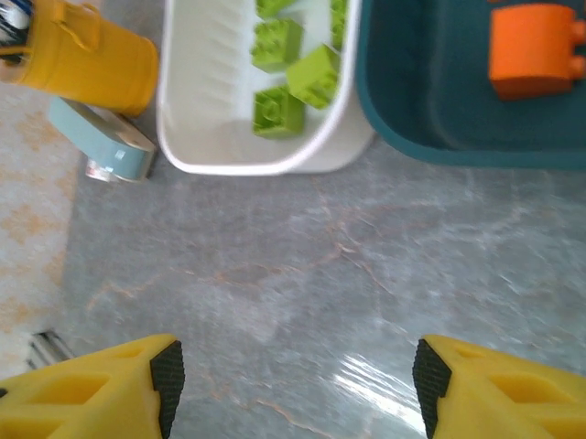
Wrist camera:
Question: Is the teal tub at <412, 146> closer to the image's left edge than to its right edge?
Answer: no

Question: If this photo were printed and then turned round through a half circle, which side would the teal tub at <412, 146> be on, right or left?
Answer: left

